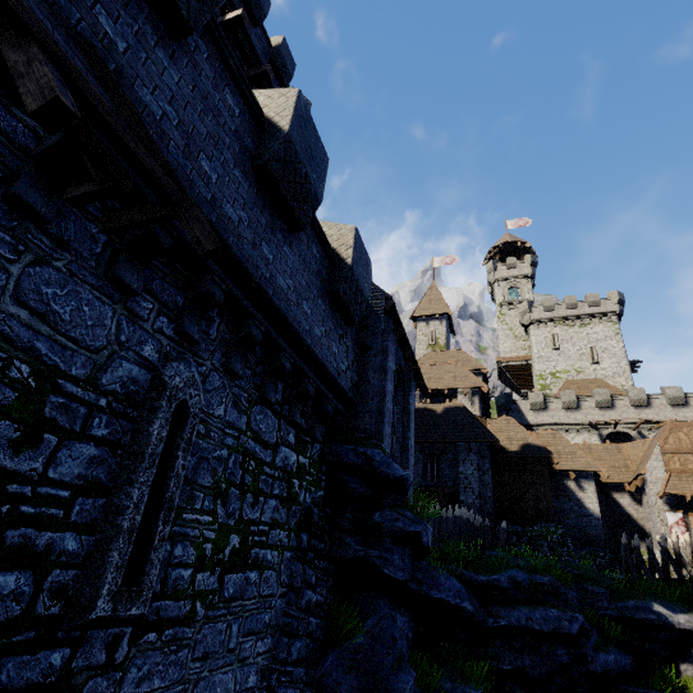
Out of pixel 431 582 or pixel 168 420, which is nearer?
pixel 168 420

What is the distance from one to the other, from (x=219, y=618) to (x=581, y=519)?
25.5 meters

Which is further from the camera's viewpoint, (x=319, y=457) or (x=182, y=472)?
(x=319, y=457)

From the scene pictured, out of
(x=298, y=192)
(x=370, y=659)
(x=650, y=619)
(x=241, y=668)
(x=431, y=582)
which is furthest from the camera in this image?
(x=650, y=619)

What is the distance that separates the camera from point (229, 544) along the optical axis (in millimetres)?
5474

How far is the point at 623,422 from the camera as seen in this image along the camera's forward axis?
3805 centimetres

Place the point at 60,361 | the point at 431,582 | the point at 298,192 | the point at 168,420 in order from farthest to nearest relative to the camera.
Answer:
the point at 431,582 → the point at 298,192 → the point at 168,420 → the point at 60,361

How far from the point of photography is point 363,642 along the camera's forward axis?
7988mm

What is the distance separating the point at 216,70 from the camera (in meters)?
5.60

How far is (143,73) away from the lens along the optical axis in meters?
4.35

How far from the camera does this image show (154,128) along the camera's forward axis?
14.4 ft

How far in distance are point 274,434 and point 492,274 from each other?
60.5 metres

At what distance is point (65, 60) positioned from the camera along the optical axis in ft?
8.49

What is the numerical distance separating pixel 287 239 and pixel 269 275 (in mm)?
1026

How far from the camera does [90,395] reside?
150 inches

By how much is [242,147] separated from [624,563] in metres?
21.6

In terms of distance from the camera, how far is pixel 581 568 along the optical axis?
16.5 m

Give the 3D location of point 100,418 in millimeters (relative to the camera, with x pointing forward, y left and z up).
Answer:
(3881, 2344, -698)

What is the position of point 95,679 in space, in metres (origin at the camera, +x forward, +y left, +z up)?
(3.53, 2.26, -3.00)

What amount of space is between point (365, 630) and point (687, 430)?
86.1 feet

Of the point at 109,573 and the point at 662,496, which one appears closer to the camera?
the point at 109,573

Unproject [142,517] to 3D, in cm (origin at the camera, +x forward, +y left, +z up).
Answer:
(408, 207, -174)

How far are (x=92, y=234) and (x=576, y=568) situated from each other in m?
19.7
